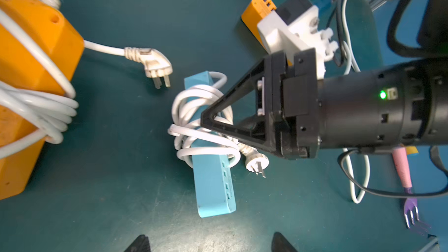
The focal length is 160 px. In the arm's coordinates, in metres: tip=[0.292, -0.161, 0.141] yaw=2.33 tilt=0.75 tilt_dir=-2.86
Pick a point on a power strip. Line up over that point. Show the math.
Power strip: at (213, 186)
Where the gripper would land: (168, 202)
Offset right in the image ~ 0.026 m
Offset up in the image ~ 0.022 m
Image right, in the arm's axes = (cos(yaw), sin(yaw)) = (cos(2.33), sin(2.33)) = (-0.688, 0.725)
Image up, in the arm's axes = (-sin(yaw), cos(yaw)) = (-0.725, -0.688)
Move = offset right * image right + offset up * image up = 0.026 * (-0.688, 0.725) + 0.022 * (-0.725, -0.688) = (-0.034, 0.004) m
Target = tip + move = (0.292, -0.161) + (-0.034, 0.004) = (0.258, -0.157) m
Distance to move = sqrt((-0.034)**2 + 0.004**2) = 0.034 m
Lined up already (within 0.02 m)? 0.034 >= 0.02, so no
